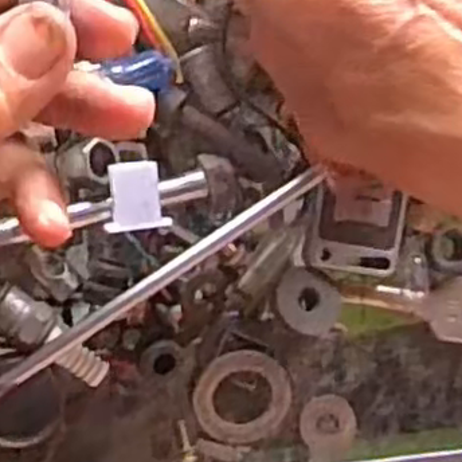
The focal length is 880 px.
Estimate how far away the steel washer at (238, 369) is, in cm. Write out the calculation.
Edges: (191, 398), (291, 398)
Real span ≈ 3.4 cm
Span in pixels = 291 − 191 = 100 px
Distance = focal length × real span ÷ span in pixels = 880 × 3.4 ÷ 100 = 29.9 cm
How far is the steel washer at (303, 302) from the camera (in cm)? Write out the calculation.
Edges: (276, 285), (337, 322)
Real span ≈ 2.4 cm
Span in pixels = √((337 − 276)² + (322 − 285)²) = 71 px
Distance = focal length × real span ÷ span in pixels = 880 × 2.4 ÷ 71 = 29.7 cm
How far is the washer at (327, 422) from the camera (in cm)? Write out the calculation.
Edges: (298, 422), (357, 422)
Real span ≈ 2.0 cm
Span in pixels = 357 − 298 = 59 px
Distance = focal length × real span ÷ span in pixels = 880 × 2.0 ÷ 59 = 29.8 cm
